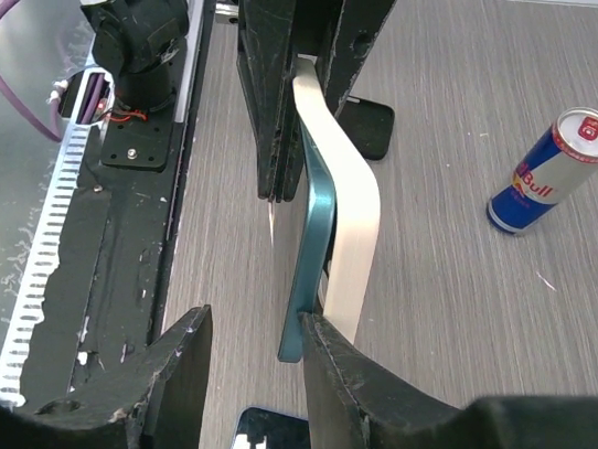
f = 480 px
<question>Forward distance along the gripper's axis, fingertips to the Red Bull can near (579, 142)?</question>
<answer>23.9 cm</answer>
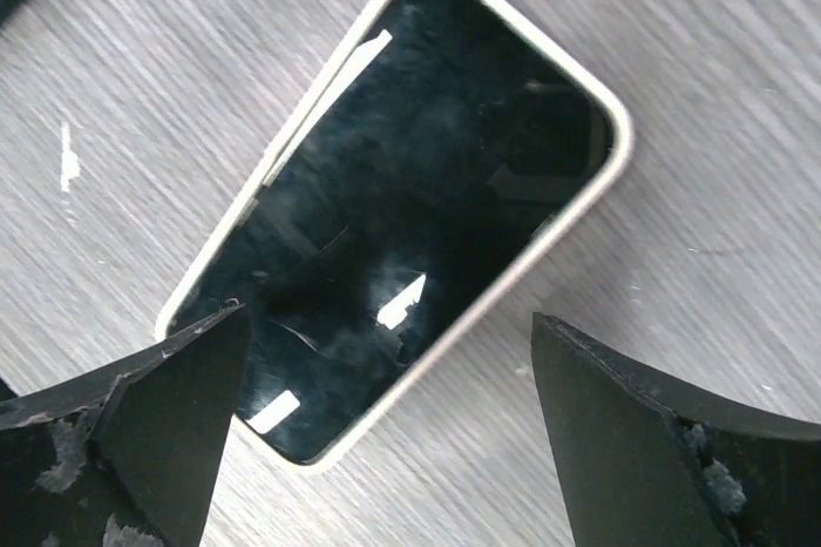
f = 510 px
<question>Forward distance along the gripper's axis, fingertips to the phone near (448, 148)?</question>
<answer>2.7 cm</answer>
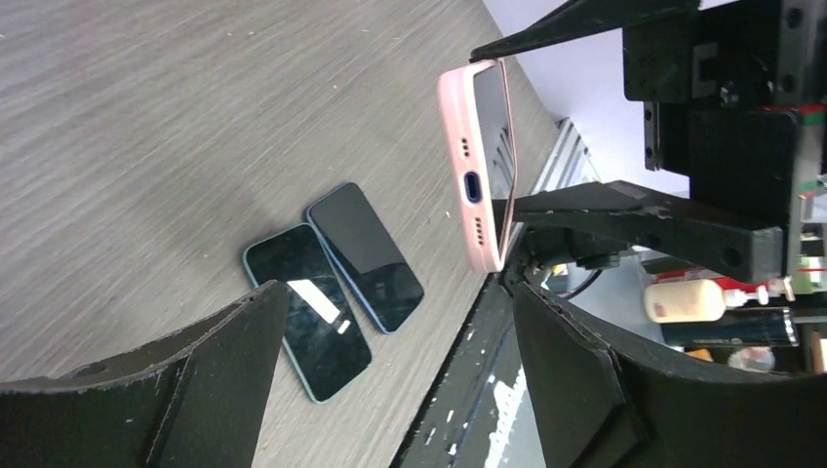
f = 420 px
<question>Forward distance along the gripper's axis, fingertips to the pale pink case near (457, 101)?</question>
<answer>3.6 cm</answer>
